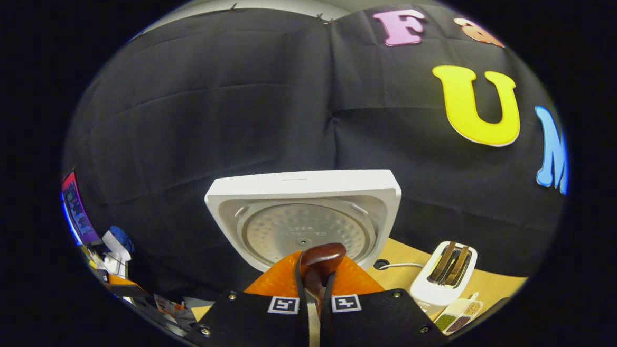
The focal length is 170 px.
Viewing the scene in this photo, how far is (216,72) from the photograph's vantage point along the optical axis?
0.61 m

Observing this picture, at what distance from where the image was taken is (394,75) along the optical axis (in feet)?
1.50

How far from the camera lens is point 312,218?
0.671ft

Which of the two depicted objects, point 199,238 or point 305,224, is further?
point 199,238

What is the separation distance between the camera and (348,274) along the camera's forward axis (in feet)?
0.31

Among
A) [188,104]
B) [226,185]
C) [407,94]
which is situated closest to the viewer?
[226,185]

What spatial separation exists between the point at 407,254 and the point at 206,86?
1.18 meters

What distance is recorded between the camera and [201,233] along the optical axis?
80.6cm

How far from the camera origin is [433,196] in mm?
491

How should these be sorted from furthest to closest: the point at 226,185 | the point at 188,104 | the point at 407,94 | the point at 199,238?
the point at 199,238 > the point at 188,104 > the point at 407,94 > the point at 226,185

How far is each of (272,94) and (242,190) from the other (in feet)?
2.35

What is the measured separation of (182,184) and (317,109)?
79.3 cm

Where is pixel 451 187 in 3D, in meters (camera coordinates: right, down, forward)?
(0.498, 0.051, 0.435)

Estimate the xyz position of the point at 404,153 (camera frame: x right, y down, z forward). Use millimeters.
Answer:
(345, -82, 539)

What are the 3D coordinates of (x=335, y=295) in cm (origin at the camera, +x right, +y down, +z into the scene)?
(1.5, 7.8, 7.1)

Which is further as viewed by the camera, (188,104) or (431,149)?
(188,104)

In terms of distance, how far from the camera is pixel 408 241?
0.59 metres

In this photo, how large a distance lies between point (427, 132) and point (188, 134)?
100.5 centimetres

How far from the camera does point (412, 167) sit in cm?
53.0

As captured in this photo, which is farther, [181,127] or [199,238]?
[199,238]

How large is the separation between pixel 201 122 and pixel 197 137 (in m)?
0.09

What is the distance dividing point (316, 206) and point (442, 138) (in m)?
0.53

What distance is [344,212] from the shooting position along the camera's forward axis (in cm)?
19.2
